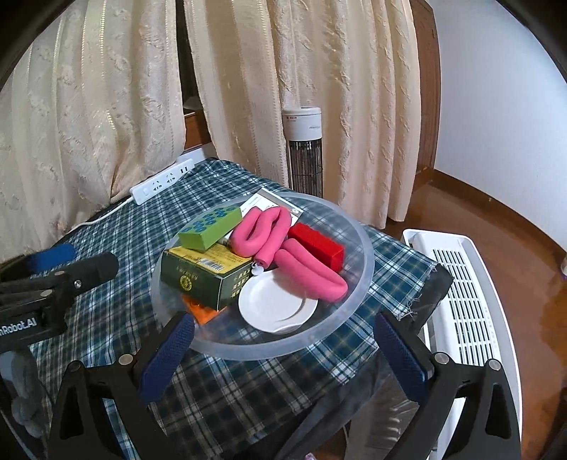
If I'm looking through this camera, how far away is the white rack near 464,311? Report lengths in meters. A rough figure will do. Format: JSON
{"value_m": 0.27}

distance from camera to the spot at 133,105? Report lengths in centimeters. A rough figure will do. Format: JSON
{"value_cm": 37}

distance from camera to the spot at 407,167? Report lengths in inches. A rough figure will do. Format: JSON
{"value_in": 43}

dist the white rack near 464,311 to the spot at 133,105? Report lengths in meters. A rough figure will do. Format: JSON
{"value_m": 0.86}

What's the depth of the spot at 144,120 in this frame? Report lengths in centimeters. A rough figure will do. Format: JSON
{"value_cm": 34}

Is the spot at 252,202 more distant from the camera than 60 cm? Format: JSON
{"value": false}

